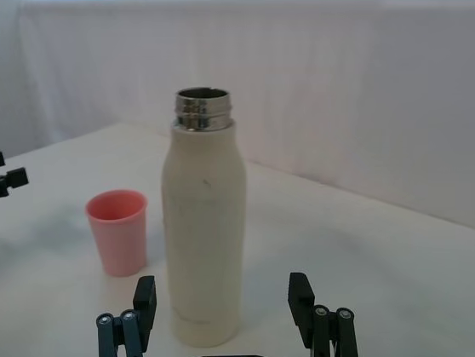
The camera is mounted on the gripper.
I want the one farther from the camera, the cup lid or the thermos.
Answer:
the cup lid
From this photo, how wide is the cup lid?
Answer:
5.5 centimetres
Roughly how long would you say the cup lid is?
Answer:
9.9 centimetres
